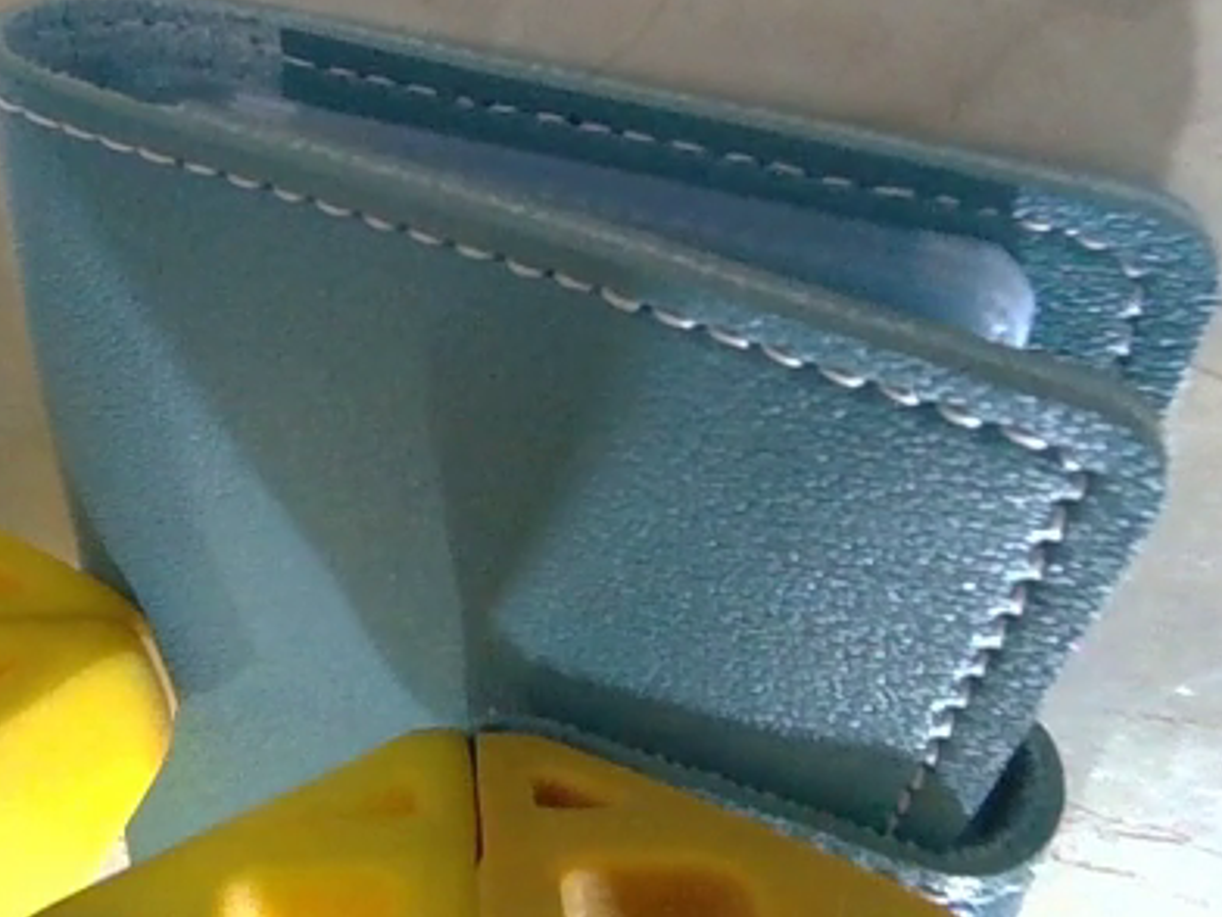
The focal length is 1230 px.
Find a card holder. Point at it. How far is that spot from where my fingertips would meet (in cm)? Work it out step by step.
Where the fingertips would meet: at (479, 803), depth ≈ 9.3 cm
Card holder: at (706, 444), depth ≈ 6.9 cm
Ahead = object depth − fingertip depth = 6.9 − 9.3 = -2.4 cm
Right of the fingertips ≈ 1.2 cm
Down from the fingertips ≈ -2.9 cm
Total distance = √(ahead² + right² + down²) = √((-2.4)² + 1.2² + (-2.9)²) = 4.0 cm
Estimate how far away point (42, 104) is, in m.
0.077
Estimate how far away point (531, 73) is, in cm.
7.7
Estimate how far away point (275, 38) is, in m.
0.083
